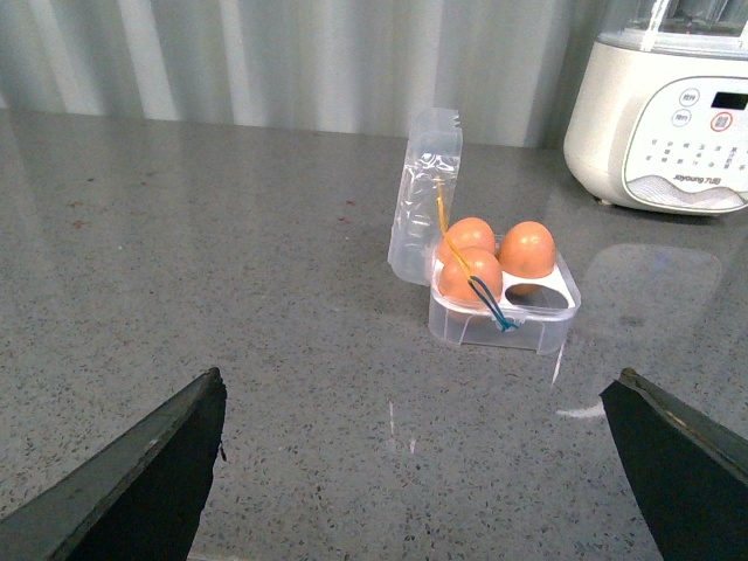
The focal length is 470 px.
the egg at pixel (469, 233) horizontal side vs hand	right
the egg at pixel (469, 233) depth from viewpoint (inches)	13
